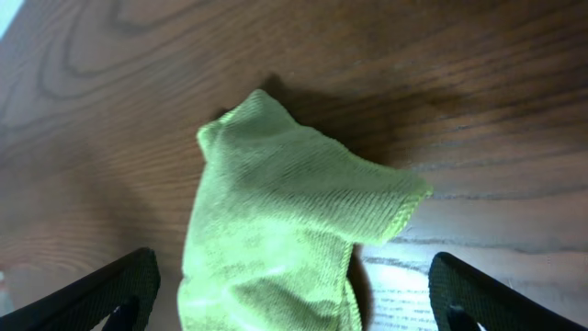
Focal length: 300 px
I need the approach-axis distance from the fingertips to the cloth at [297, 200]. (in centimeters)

I'd say 4.1 cm.

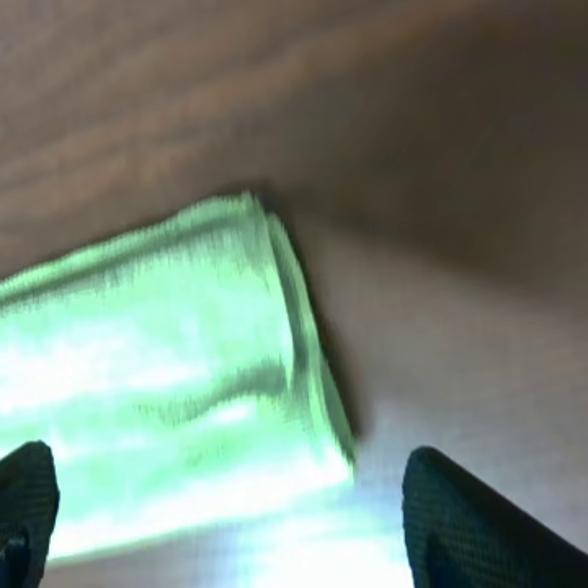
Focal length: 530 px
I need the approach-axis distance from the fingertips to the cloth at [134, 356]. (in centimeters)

I'd say 8.5 cm.

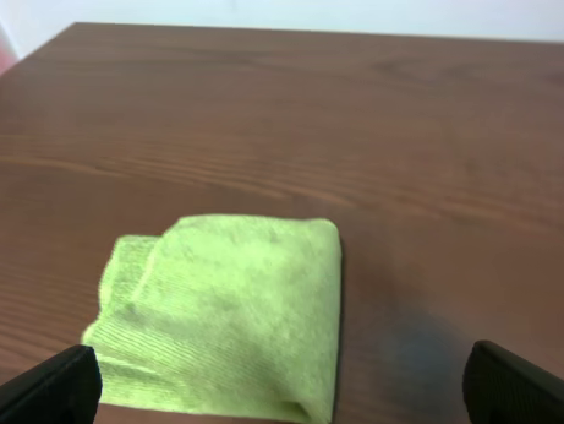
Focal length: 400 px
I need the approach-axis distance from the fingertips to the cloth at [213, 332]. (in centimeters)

I'd say 10.3 cm.

